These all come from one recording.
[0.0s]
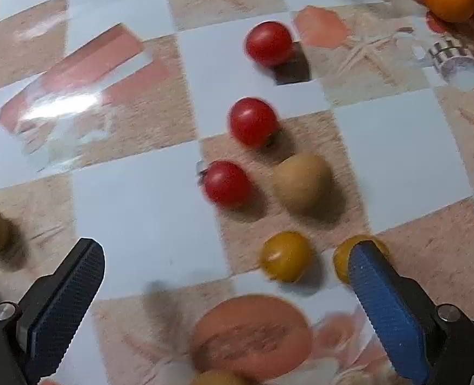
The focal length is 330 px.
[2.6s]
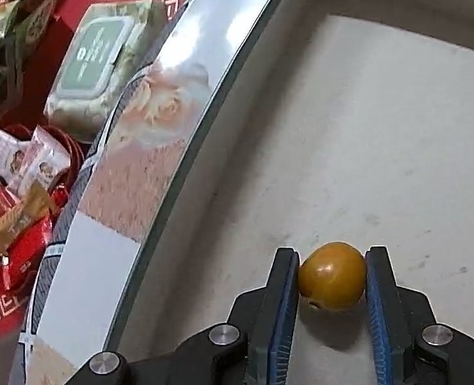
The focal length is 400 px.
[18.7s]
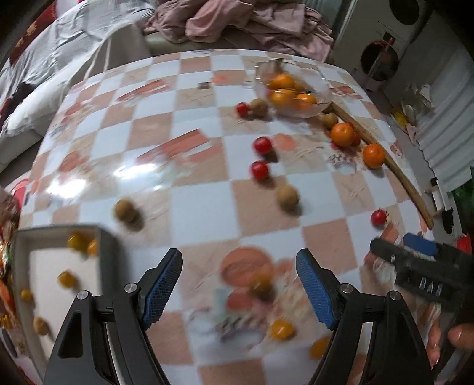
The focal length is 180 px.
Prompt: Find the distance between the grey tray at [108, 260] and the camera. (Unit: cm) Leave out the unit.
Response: 14

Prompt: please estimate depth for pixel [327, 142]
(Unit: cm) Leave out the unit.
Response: 24

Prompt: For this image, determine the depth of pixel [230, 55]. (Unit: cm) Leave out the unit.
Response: 31

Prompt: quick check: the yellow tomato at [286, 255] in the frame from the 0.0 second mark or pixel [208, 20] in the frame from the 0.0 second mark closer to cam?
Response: yellow tomato at [286, 255] in the frame from the 0.0 second mark

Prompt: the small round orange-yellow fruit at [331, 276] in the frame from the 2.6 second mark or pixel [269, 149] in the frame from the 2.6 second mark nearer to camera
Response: small round orange-yellow fruit at [331, 276] in the frame from the 2.6 second mark

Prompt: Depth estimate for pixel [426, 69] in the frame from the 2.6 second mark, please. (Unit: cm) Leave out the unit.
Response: 15

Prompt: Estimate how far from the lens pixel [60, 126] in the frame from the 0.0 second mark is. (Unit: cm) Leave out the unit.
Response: 16

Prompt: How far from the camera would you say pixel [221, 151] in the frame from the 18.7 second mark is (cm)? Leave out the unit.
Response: 21

